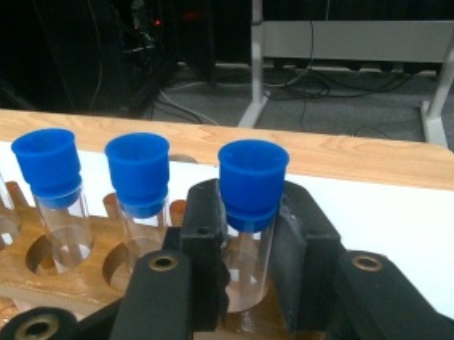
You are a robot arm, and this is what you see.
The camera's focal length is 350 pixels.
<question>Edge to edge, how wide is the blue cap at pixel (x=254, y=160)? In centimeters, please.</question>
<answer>1.3 cm</answer>
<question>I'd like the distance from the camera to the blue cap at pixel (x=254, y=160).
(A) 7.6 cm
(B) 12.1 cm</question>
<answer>A</answer>
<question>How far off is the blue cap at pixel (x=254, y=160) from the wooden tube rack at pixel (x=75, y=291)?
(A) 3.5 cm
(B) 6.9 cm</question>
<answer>B</answer>
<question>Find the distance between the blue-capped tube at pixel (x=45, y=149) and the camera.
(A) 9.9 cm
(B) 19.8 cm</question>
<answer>A</answer>
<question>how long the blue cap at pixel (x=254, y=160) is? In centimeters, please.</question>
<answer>2.0 cm</answer>
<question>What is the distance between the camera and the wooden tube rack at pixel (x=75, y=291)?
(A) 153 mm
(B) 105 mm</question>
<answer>B</answer>
